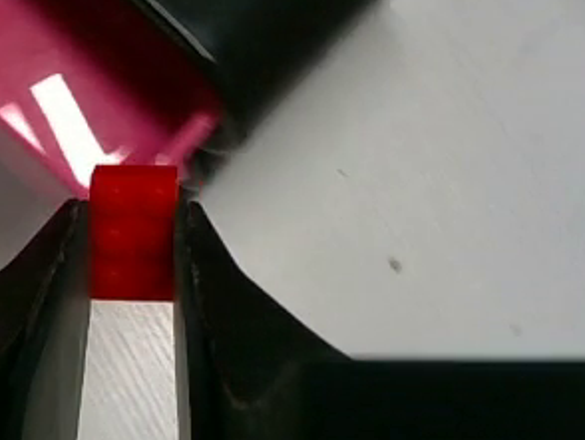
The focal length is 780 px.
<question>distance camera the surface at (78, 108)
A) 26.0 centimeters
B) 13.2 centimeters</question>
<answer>A) 26.0 centimeters</answer>
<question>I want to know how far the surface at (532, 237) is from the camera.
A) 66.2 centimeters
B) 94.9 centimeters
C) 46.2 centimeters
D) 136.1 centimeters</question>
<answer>C) 46.2 centimeters</answer>
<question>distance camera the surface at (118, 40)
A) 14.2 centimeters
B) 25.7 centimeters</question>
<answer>B) 25.7 centimeters</answer>
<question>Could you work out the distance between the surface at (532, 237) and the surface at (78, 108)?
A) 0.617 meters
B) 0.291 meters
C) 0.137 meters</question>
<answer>B) 0.291 meters</answer>
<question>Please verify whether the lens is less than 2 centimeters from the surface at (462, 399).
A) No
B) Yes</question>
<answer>A) No</answer>
